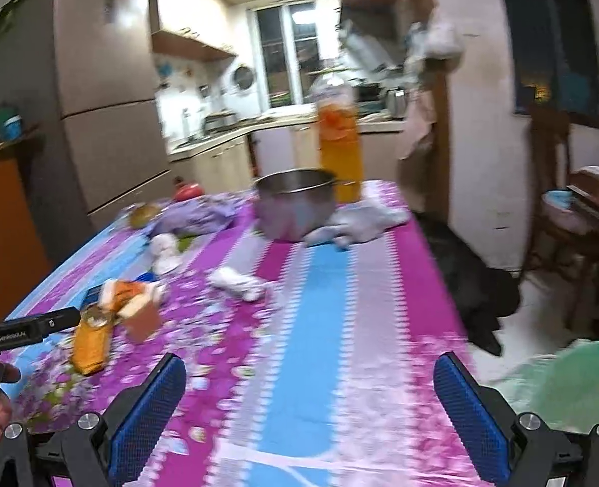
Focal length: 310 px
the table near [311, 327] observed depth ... 31.0 centimetres
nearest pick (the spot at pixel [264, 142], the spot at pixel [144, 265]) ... the spot at pixel [144, 265]
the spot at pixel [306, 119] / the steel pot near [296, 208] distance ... 269.7 centimetres
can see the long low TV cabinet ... nope
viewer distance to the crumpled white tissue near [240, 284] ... 36.6 centimetres
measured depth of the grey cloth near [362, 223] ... 45.2 centimetres
